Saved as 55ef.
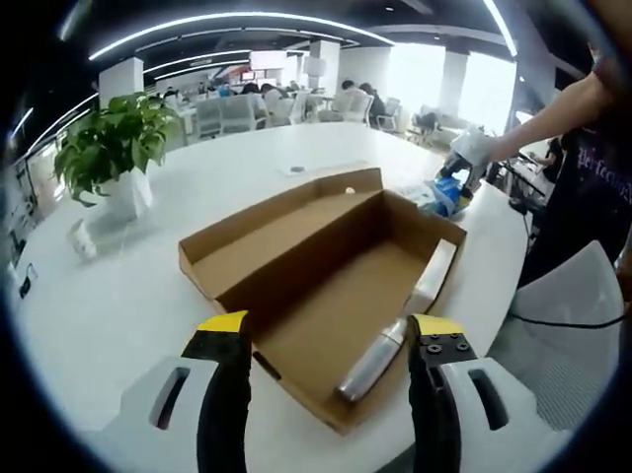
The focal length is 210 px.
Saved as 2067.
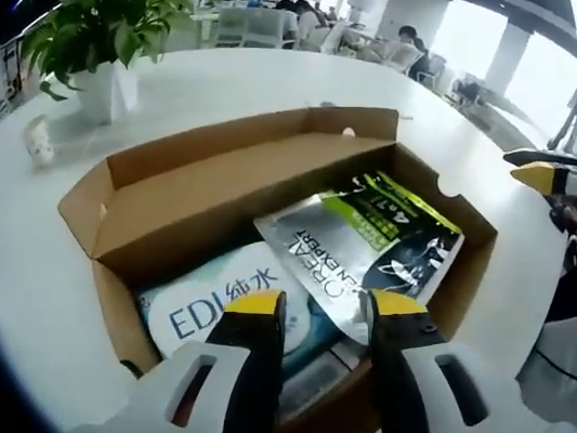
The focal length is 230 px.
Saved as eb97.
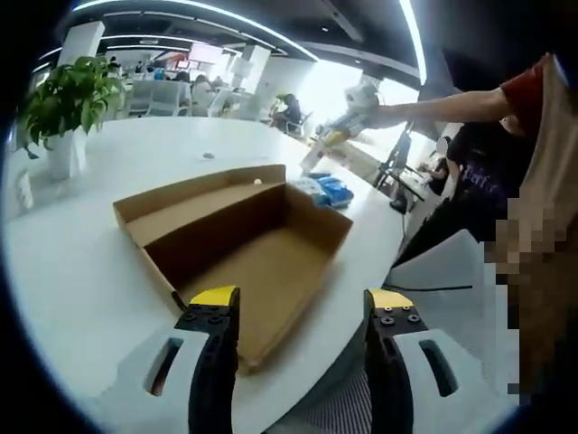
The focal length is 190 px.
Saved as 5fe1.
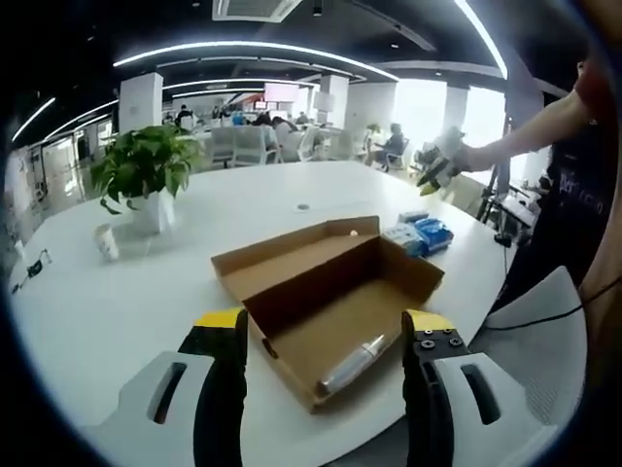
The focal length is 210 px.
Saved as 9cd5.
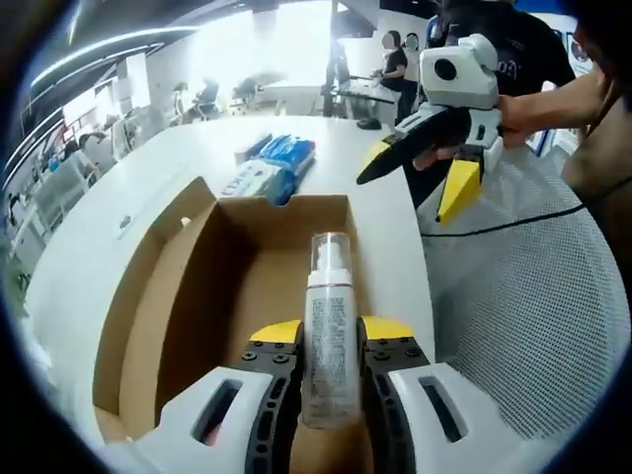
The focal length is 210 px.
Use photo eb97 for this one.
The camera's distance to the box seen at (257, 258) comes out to 12.0 inches.
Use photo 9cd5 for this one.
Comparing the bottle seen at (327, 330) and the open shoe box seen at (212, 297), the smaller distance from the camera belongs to the bottle.
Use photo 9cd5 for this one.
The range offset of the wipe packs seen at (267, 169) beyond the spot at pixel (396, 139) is 5.4 inches.
